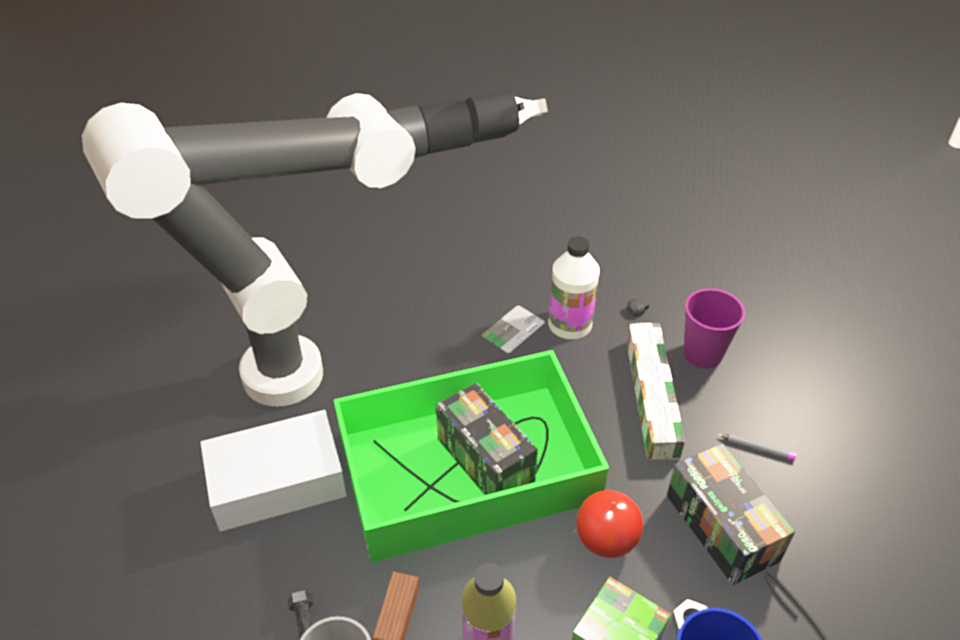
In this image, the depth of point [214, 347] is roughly one hundred thirty-three centimetres.
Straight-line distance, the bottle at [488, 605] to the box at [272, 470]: thirty-five centimetres.
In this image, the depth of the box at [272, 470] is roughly one hundred eleven centimetres.
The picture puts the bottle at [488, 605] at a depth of ninety-one centimetres.
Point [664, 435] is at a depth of one hundred sixteen centimetres.
